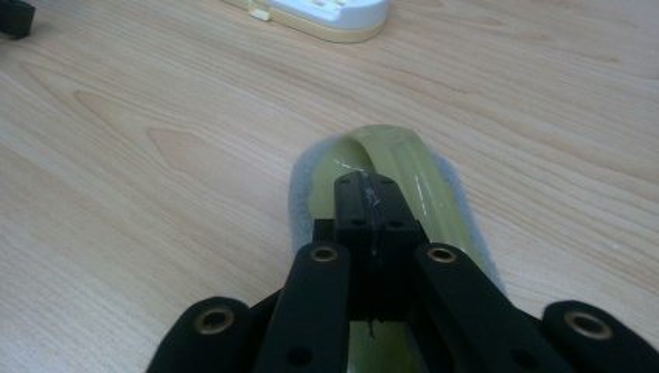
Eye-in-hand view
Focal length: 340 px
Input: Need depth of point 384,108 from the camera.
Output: 0.207 m
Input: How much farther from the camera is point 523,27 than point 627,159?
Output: 0.069 m
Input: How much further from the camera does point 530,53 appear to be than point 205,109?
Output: 0.049 m
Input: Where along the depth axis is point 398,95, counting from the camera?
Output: 0.214 m
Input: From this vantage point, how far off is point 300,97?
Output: 0.208 m
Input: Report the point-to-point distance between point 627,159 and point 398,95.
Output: 0.138 m
